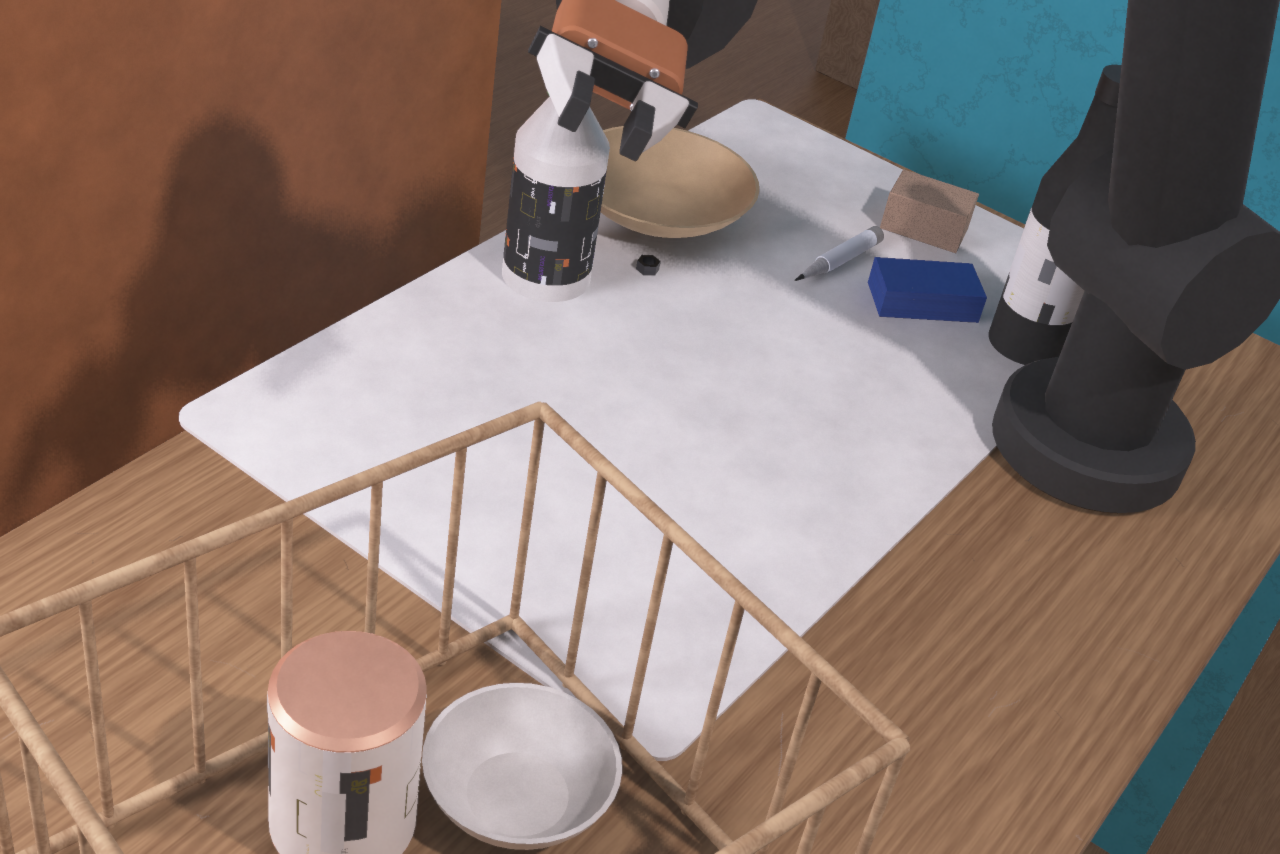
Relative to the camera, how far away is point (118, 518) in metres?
0.984

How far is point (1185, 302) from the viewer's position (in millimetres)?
996

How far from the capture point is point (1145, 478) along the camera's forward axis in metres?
1.096

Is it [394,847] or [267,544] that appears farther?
[267,544]

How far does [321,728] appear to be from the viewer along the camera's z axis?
744mm

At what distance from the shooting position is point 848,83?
11.397 feet

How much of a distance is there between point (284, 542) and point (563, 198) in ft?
1.478

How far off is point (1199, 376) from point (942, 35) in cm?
52.9

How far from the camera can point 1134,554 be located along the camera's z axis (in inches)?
42.92

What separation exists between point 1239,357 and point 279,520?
2.755ft

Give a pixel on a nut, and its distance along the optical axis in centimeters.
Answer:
(648, 265), 125.2 centimeters

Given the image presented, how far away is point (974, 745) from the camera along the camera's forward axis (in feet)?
3.088

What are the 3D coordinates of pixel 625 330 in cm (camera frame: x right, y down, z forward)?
(-1.1, -7.1, 119.8)

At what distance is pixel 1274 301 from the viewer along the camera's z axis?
1.046 metres

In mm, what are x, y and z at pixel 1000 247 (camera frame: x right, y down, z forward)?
(302, -150, 1361)

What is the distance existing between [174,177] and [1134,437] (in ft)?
2.706

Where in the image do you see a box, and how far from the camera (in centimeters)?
[929,211], 133.1 centimeters

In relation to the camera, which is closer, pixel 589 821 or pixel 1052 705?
pixel 589 821

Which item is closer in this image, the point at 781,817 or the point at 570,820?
the point at 781,817
